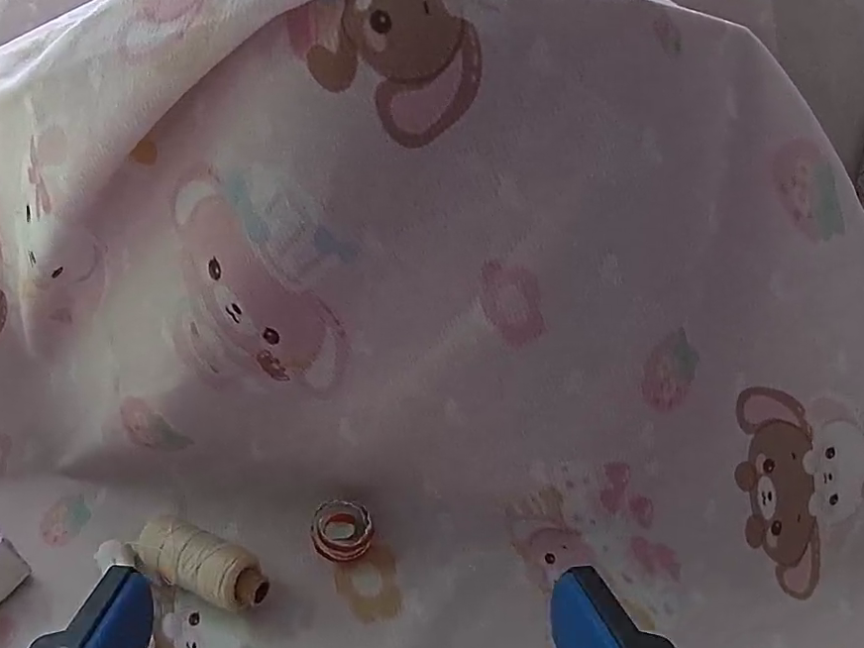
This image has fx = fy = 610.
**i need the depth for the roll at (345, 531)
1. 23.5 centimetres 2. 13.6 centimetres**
1. 23.5 centimetres

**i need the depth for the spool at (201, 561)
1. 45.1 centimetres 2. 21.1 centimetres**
2. 21.1 centimetres

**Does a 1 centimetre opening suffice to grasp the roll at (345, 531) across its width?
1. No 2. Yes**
1. No

